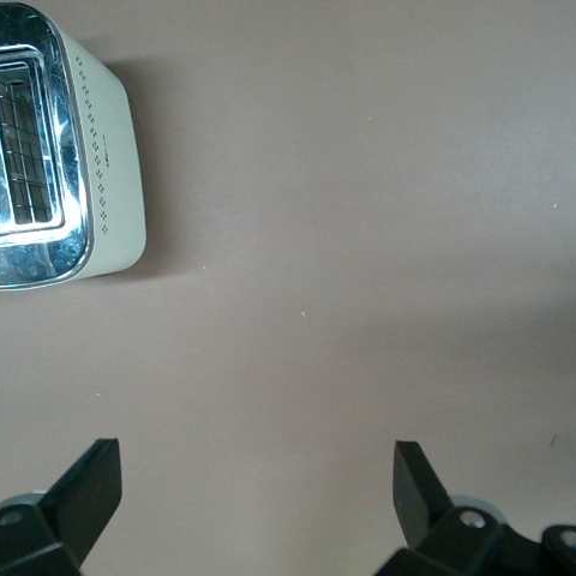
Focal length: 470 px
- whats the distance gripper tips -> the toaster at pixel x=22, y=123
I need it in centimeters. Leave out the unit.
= 43
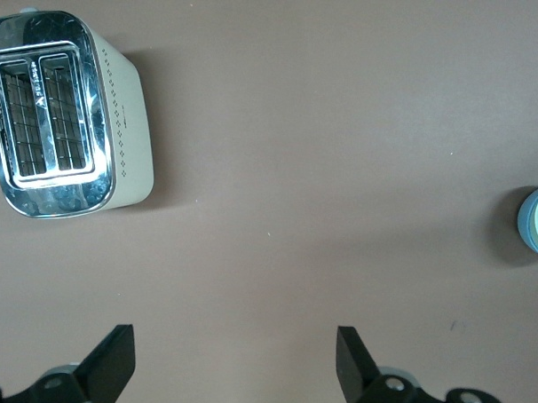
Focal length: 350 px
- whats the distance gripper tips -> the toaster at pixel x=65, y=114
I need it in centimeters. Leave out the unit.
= 43
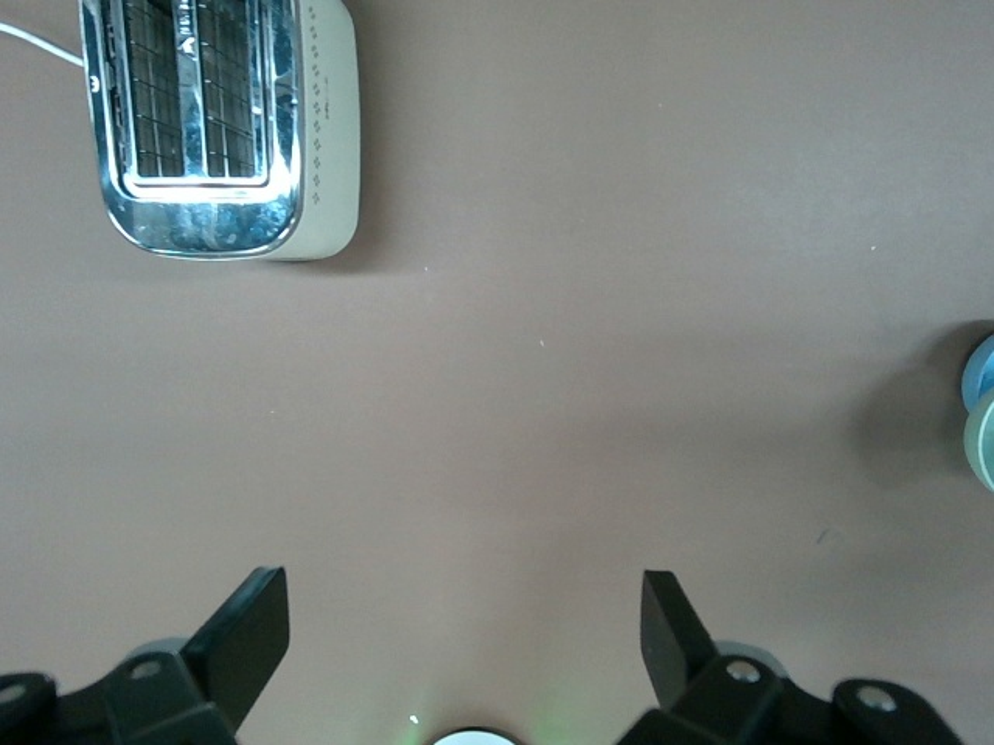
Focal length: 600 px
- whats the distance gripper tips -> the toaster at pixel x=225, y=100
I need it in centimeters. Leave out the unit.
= 45
